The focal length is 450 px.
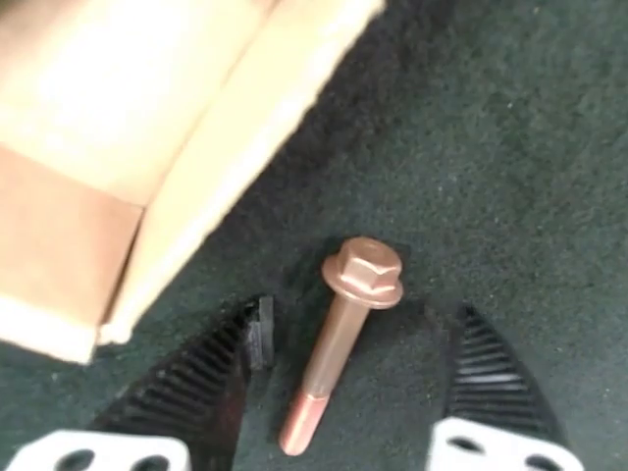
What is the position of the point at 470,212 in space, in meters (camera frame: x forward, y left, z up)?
(0.116, -0.043, 0.005)

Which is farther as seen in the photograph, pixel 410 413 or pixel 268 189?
pixel 410 413

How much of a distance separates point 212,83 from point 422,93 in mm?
47

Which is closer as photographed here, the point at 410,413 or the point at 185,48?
the point at 185,48

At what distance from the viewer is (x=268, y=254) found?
0.378 ft

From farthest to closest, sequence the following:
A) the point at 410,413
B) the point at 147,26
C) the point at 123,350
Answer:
the point at 410,413 → the point at 123,350 → the point at 147,26

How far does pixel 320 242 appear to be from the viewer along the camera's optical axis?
0.377 feet

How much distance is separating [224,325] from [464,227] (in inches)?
2.64

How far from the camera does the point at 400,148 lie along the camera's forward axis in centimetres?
10.5

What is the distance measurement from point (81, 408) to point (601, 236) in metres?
0.160

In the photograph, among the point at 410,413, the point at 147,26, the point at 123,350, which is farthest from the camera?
the point at 410,413

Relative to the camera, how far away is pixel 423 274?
124 millimetres

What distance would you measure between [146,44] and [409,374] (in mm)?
119

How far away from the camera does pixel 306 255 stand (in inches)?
4.59

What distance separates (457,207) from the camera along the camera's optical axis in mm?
115

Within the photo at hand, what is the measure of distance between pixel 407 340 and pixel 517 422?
0.178 ft

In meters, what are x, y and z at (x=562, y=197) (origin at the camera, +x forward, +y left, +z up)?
(0.119, -0.068, 0.009)

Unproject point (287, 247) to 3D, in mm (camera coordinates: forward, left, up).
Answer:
(115, 5, -5)

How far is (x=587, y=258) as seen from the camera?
13.2 centimetres

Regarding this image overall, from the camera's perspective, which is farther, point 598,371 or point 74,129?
point 598,371

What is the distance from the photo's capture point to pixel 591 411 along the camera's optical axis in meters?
0.174

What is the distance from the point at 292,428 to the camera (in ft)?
0.466

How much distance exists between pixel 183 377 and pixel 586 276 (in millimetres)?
119
